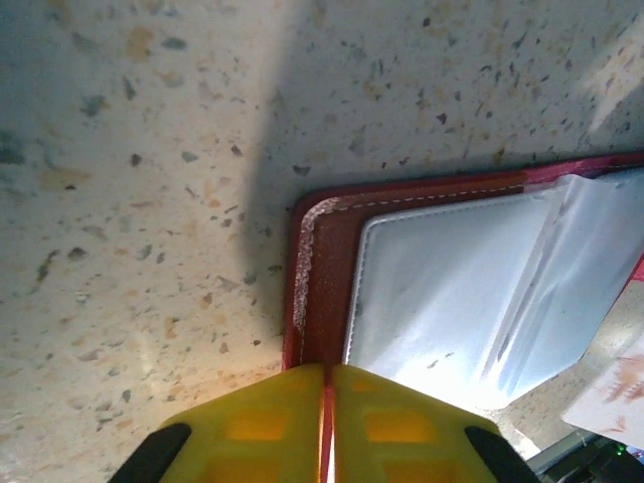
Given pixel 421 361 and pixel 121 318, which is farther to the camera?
pixel 421 361

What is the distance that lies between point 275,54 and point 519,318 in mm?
112

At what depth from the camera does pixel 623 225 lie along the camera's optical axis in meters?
0.131

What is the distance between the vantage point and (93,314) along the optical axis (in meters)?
0.061

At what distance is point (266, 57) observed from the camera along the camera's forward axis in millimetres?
55

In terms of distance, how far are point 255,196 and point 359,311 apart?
0.036 metres

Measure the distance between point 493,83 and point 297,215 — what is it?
0.048m

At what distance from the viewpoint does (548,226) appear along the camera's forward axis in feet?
0.351

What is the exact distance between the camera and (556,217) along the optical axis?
4.22 inches

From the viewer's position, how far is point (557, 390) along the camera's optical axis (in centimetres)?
22.5

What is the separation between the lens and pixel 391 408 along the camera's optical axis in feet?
0.226

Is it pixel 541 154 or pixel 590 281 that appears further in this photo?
pixel 590 281

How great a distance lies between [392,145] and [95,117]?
0.160 feet

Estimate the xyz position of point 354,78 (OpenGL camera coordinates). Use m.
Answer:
(0.005, 0.026, -0.063)

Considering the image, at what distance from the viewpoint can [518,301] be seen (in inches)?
4.70

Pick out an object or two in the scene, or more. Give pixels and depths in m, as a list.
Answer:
- pockets (443, 292): 0.096 m

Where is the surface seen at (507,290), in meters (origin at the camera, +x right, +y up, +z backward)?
(0.053, -0.014, -0.112)

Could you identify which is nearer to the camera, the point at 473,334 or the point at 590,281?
the point at 473,334
